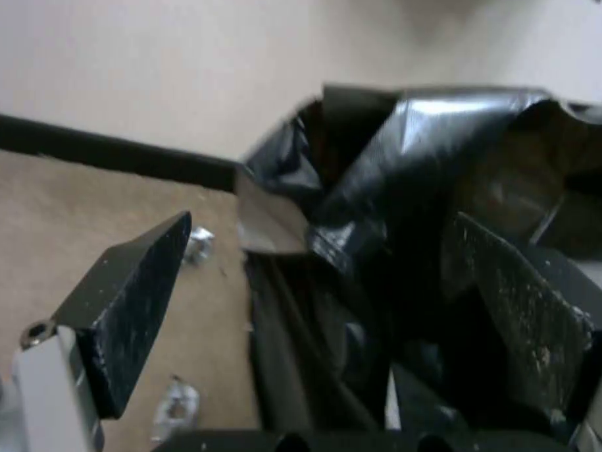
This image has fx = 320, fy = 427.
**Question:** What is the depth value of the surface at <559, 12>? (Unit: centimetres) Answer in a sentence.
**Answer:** In camera coordinates, the surface at <559, 12> has a depth of 51.4 cm.

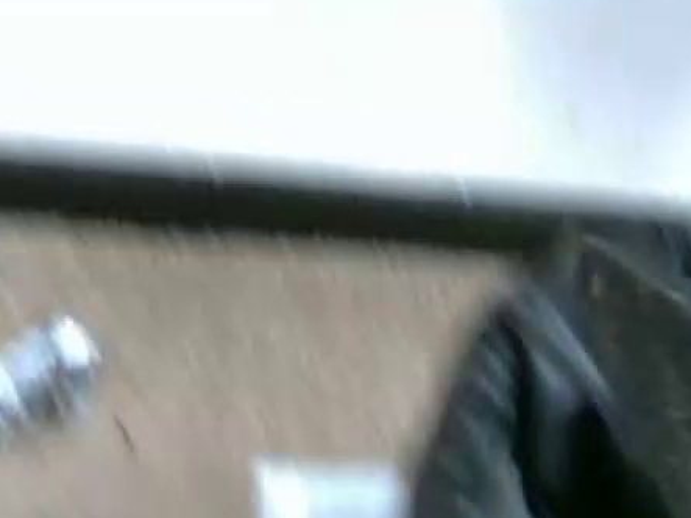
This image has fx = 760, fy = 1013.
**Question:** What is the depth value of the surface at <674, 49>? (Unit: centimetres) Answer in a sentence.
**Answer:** In camera coordinates, the surface at <674, 49> has a depth of 57.3 cm.

